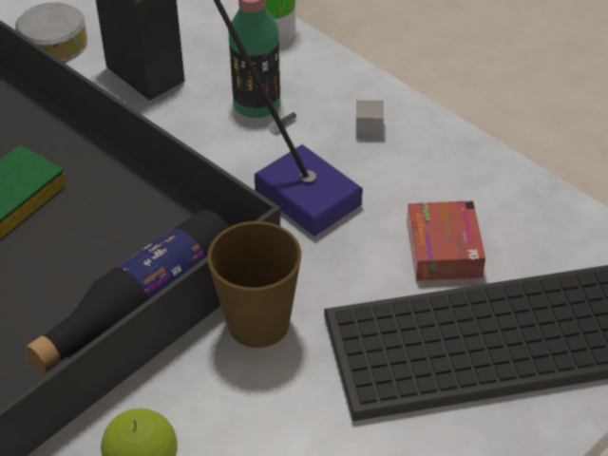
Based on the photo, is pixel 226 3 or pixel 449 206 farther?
pixel 226 3

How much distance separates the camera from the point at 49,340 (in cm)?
112.2

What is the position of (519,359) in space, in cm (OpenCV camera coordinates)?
(20.3, 12.4, 115.6)

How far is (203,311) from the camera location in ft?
3.963

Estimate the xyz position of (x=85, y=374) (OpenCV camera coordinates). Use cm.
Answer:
(-19.8, 13.3, 111.0)

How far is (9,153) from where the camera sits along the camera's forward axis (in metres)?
1.346

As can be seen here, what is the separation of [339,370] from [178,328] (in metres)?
0.163

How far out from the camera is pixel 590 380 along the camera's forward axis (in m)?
1.153

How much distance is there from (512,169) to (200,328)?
402mm

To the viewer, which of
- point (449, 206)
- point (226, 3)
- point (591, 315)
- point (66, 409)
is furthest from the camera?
point (226, 3)

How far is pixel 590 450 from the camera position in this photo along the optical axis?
1.105 metres

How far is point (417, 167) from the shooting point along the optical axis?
1.365m

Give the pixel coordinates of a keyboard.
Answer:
[471,342]

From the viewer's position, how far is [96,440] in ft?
3.664

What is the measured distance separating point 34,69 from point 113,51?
95mm

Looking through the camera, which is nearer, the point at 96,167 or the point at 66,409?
the point at 66,409

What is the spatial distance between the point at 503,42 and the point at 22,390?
161.6 cm

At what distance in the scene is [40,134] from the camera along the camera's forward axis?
1.406 meters
